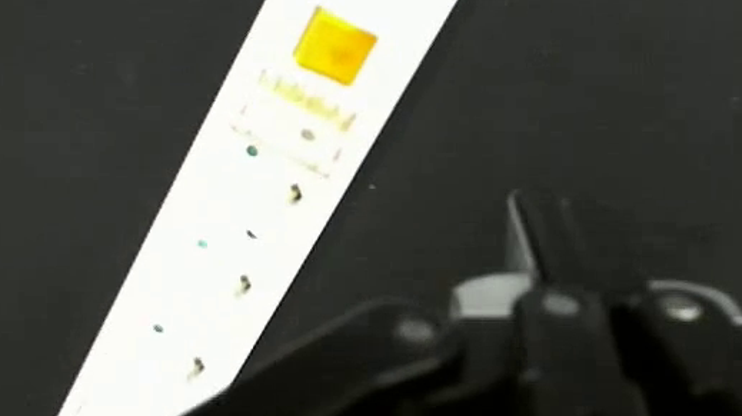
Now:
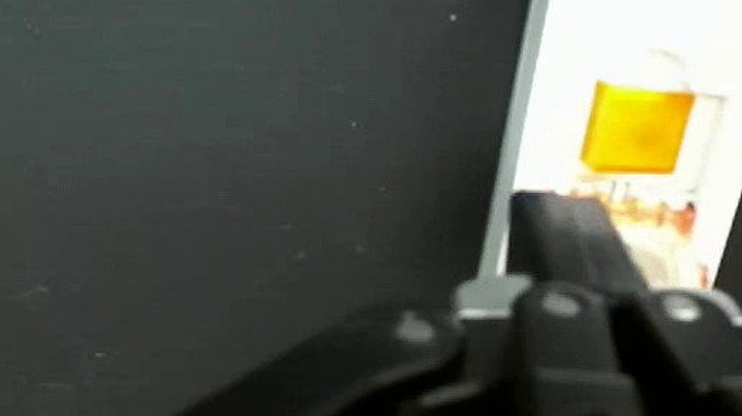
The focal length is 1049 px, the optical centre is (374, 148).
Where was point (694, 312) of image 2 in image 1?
on the gripper
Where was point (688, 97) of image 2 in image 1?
[373, 37]
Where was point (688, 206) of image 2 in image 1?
[353, 114]
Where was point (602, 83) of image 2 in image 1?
[319, 7]
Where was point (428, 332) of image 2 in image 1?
on the gripper
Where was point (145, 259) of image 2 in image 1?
out of view
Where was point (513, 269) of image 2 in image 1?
on the gripper
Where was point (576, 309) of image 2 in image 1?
on the gripper
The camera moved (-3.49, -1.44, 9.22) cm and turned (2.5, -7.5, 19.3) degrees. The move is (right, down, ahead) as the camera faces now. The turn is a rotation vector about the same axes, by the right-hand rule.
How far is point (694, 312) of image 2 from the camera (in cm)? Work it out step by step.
In image 1: it moves with the camera, so can't triangulate
Depth by eye ≈ 12.7 cm
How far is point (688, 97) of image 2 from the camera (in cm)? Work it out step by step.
In image 1: (373, 37)
Lens distortion: small
Without the rotation = (373, 37) rotated by (-2.5, 7.5, -19.3) degrees = (479, 65)
Disparity in x = 479 - 688 = -209 px
Pixels from centre = 479 - 374 = 105 px
Depth = (focal length · move right - pixels from centre · move ahead) / disparity = (1049 · (-3.49) - 105 · 9.22) / (-209) = (-3661.01 - 968.1) / (-209) = -4629.11 / (-209) = 22.1 cm
